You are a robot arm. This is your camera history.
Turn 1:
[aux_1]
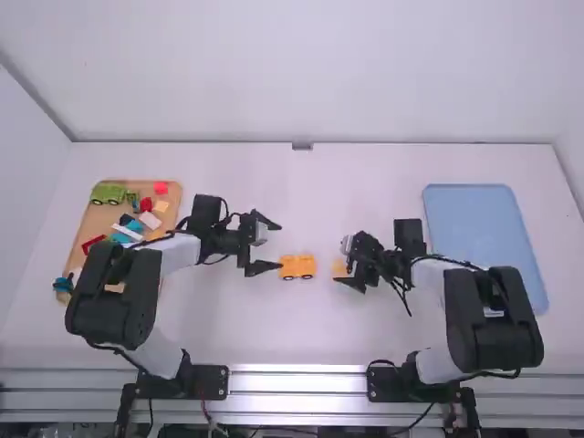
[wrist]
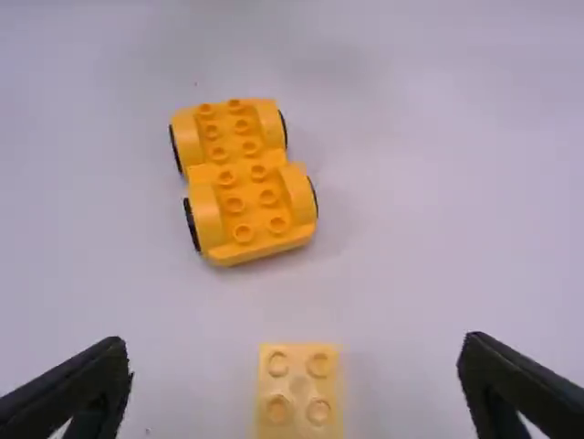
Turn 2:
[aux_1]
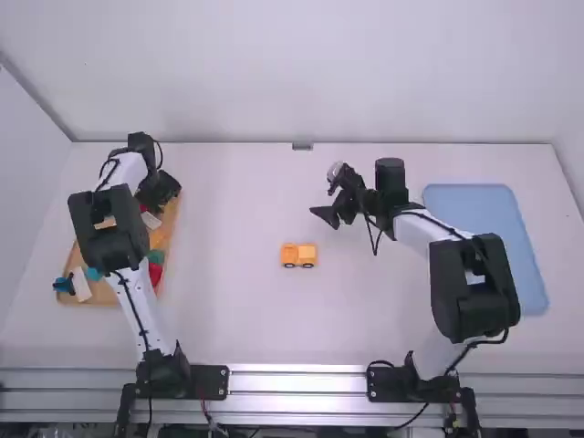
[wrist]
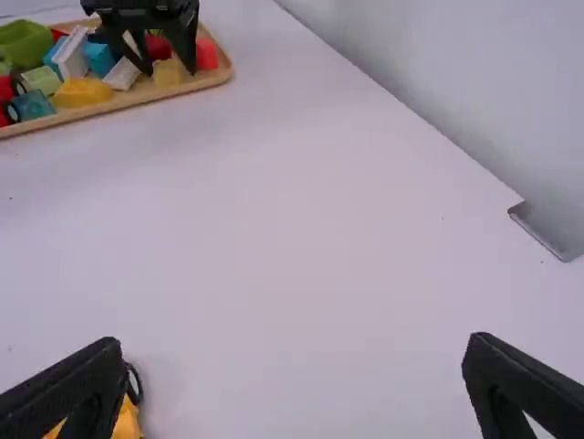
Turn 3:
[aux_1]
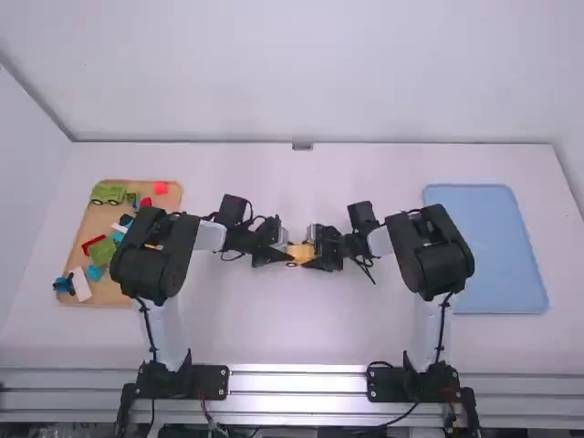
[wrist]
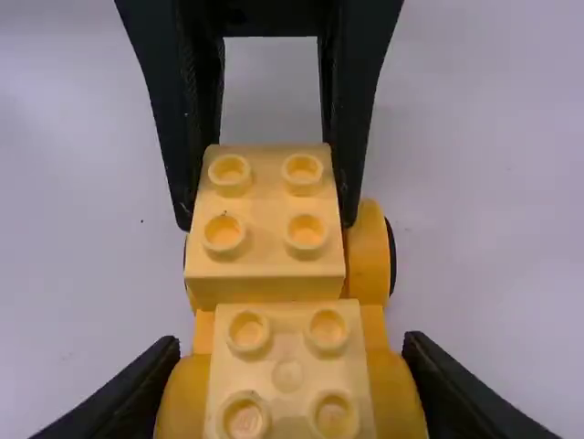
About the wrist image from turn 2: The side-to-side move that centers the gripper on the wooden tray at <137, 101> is 19.3cm left.
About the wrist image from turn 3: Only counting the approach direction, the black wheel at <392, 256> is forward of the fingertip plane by 2.0cm.
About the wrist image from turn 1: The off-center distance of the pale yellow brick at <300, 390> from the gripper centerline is 0.2cm right.
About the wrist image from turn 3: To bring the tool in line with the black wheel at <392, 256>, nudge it right.
